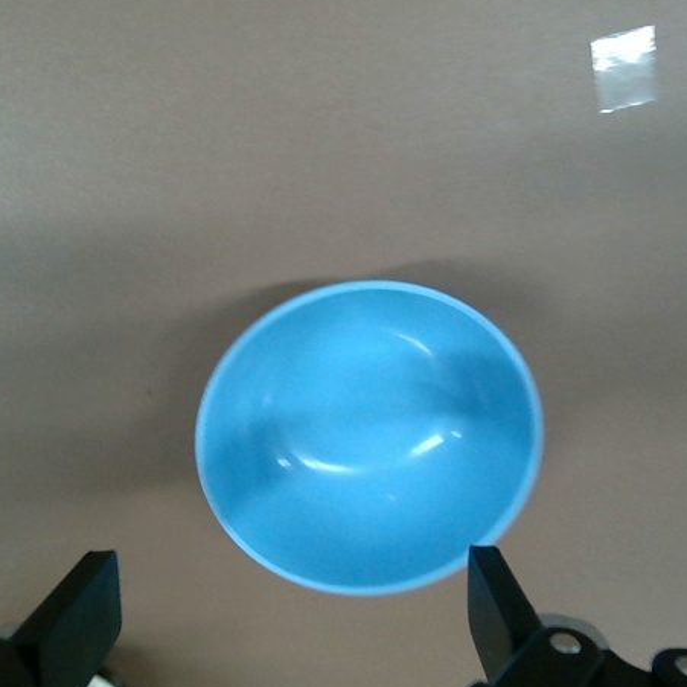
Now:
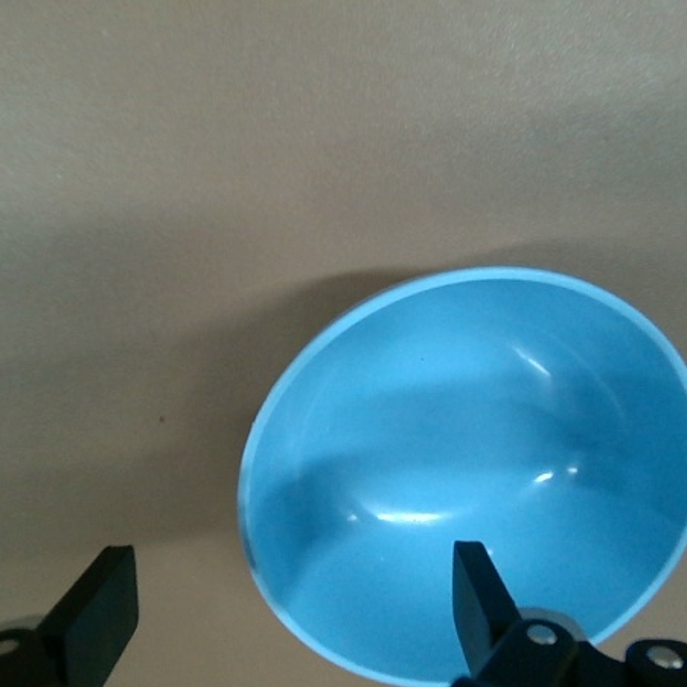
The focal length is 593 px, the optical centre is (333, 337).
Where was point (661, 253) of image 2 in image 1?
[532, 268]
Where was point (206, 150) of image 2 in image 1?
[181, 190]
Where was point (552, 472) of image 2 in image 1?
[442, 431]
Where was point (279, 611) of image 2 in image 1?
[228, 527]
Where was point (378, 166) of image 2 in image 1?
[310, 203]
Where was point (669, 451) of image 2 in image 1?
[516, 417]
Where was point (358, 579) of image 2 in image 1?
[294, 512]
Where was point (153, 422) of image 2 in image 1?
[142, 393]
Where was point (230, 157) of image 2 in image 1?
[199, 196]
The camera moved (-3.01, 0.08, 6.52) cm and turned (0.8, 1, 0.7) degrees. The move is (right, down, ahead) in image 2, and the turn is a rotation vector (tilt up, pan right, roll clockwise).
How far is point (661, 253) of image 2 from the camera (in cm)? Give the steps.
In image 1: (532, 268)
Lens distortion: small
With the camera's turn undone = (532, 268) rotated by (-0.8, -1, -0.7) degrees = (519, 274)
Disparity in x = 519 - 661 = -142 px
Pixels from centre = 519 - 333 = 186 px
Depth = (focal length * move right - pixels from centre * move ahead) / disparity = (593 * (-3.01) - 186 * 6.52) / (-142) = (-1784.93 - 1212.72) / (-142) = -2997.65 / (-142) = 21.1 cm
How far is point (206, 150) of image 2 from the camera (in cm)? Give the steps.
In image 1: (181, 190)
Lens distortion: small
With the camera's turn undone = (181, 190) rotated by (-0.8, -1, -0.7) degrees = (169, 200)
Disparity in y = 200 - 150 = 50 px
Pixels from centre = 200 - 337 = -137 px
Depth = (focal length * move down - pixels from centre * move ahead) / disparity = (593 * 0.08 - (-137) * 6.52) / 50 = (47.44 - (-893.24)) / 50 = 940.68 / 50 = 18.8 cm
